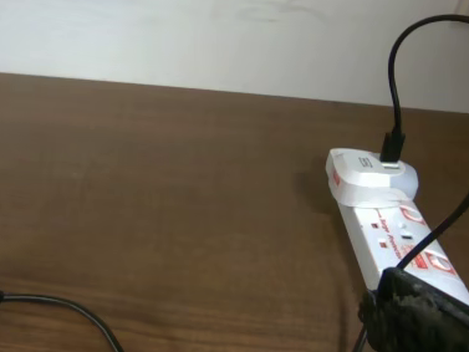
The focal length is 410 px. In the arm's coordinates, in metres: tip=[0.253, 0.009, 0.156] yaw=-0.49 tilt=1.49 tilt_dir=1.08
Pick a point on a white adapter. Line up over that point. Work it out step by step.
White adapter: at (372, 187)
Spot straight below the gripper: below the picture
Offset right in the picture: about 0.163 m
Offset up in the picture: about 0.215 m
Picture right, in the arm's axes = (cos(yaw), sin(yaw)) = (cos(-0.49), sin(-0.49)) = (0.882, -0.471)
Picture up, in the arm's axes = (-sin(yaw), cos(yaw)) = (0.471, 0.882)
Move = offset right * picture right + offset up * picture up = 0.163 * (0.882, -0.471) + 0.215 * (0.471, 0.882) = (0.245, 0.113) m
Goal = tip + move = (0.253, 0.009) + (0.245, 0.113) = (0.498, 0.122) m
Distance to move = sqrt(0.245^2 + 0.113^2) = 0.270 m
Lined up to begin with (within 0.02 m)? 0.270 >= 0.02, so no
